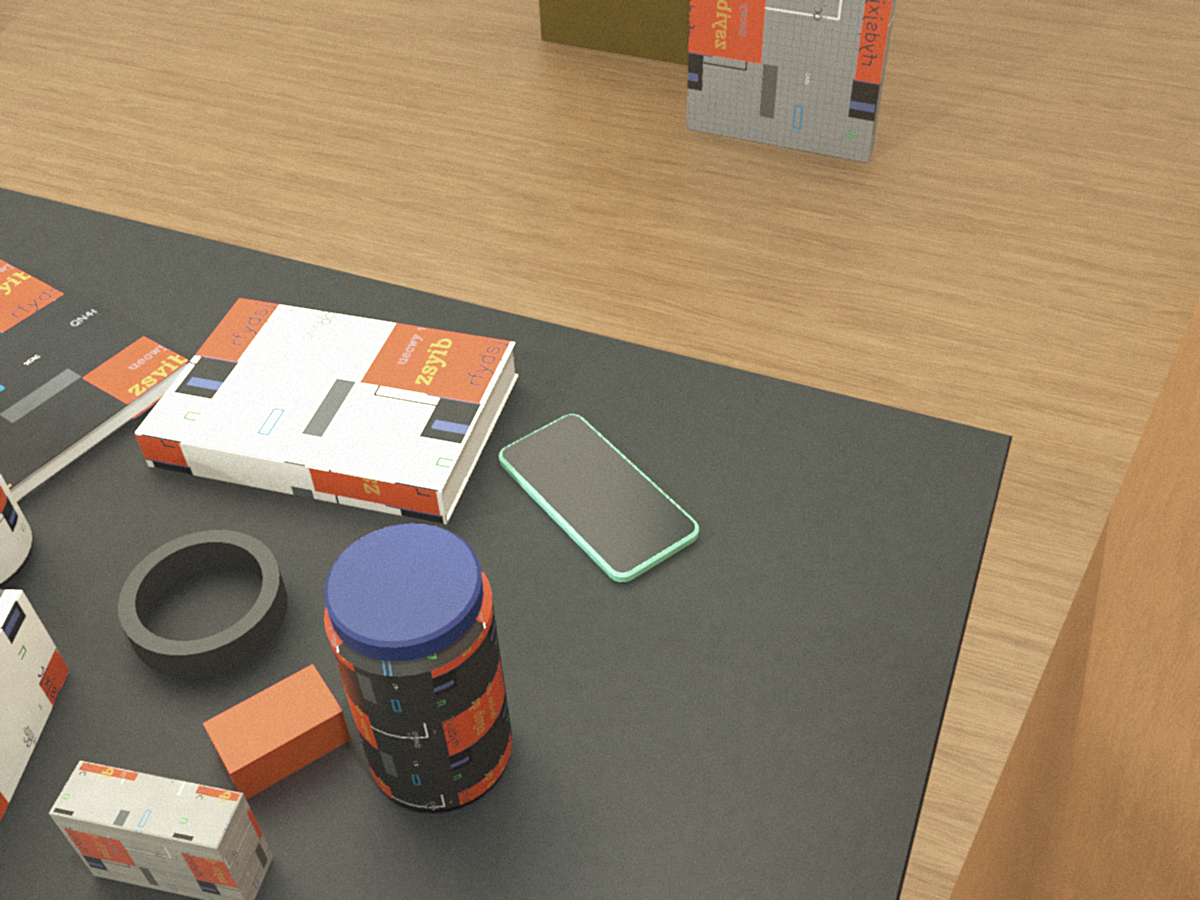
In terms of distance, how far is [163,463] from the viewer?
823 millimetres

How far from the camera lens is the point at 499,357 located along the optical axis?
85.3cm

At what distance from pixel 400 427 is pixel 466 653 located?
0.924 ft

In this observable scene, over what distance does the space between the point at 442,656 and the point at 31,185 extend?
2477 mm

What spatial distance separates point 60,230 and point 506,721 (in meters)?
0.672

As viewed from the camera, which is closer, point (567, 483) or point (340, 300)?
point (567, 483)

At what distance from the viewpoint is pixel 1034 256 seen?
7.676 feet

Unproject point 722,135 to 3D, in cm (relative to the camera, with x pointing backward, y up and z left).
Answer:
(-268.4, 71.0, -27.7)

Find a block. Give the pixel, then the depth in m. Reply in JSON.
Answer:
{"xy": [278, 731], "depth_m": 0.643}

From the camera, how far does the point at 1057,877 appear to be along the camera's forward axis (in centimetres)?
65.3

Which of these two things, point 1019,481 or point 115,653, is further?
point 1019,481

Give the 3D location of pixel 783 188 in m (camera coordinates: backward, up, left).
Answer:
(-2.532, 0.557, -0.391)

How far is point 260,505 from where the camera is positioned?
801 mm

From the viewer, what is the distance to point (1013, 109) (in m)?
2.737

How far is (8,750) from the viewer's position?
2.121 feet

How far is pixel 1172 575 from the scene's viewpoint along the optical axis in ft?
1.857

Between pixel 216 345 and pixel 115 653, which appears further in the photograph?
pixel 216 345

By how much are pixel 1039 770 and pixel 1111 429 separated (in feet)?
4.247
